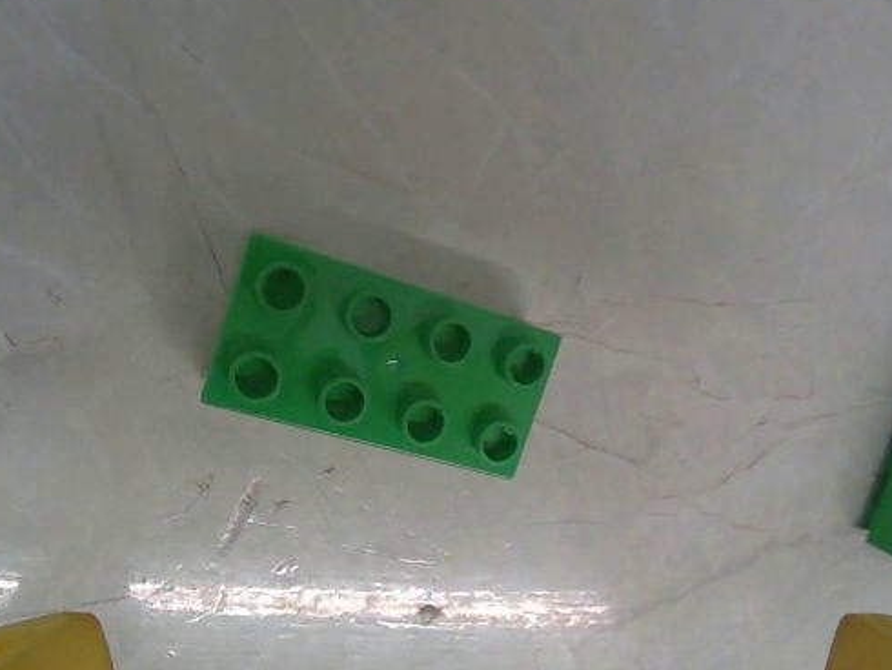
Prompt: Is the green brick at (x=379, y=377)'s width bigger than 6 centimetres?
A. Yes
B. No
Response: B. No

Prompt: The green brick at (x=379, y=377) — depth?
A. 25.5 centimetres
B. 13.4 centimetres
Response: B. 13.4 centimetres

